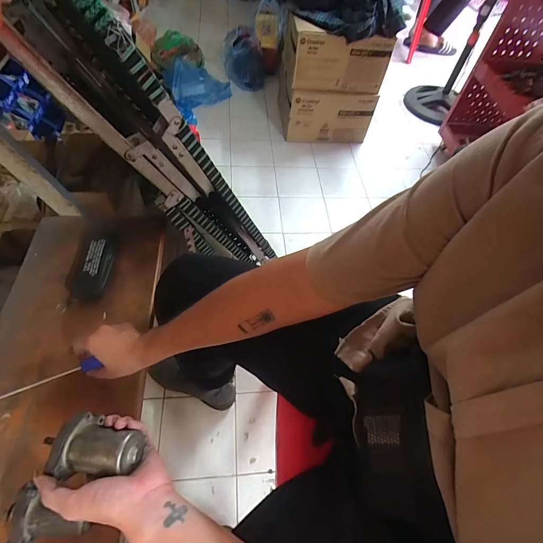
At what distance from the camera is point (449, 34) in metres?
1.87

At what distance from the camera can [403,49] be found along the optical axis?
1.94 metres

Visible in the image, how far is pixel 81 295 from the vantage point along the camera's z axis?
60.7 cm

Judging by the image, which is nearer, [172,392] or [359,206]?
[172,392]

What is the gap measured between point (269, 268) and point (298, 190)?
1048 mm

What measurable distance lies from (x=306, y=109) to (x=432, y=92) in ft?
2.53

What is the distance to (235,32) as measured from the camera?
1.62 metres

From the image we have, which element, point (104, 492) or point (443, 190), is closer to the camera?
point (443, 190)

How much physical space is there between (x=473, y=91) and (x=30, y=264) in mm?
1670

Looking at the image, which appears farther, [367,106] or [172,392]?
[367,106]

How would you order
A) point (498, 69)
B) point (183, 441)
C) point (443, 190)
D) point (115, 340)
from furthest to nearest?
1. point (498, 69)
2. point (183, 441)
3. point (115, 340)
4. point (443, 190)

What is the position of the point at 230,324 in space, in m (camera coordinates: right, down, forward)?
(-0.052, 0.069, 0.419)

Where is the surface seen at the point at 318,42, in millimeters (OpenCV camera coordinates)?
(173, -833, 1179)

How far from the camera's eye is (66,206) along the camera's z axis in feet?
2.34

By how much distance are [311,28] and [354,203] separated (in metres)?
0.66

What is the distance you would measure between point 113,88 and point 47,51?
0.18 metres

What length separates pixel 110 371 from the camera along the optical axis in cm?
50.0

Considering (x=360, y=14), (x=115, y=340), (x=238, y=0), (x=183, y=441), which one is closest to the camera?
(x=115, y=340)

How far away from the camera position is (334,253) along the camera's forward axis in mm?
341

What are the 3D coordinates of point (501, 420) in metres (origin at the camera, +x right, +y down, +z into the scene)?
(0.173, 0.112, 0.244)

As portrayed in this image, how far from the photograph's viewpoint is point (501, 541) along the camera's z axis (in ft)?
0.75

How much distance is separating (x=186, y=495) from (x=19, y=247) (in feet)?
2.85

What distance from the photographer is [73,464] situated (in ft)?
1.19
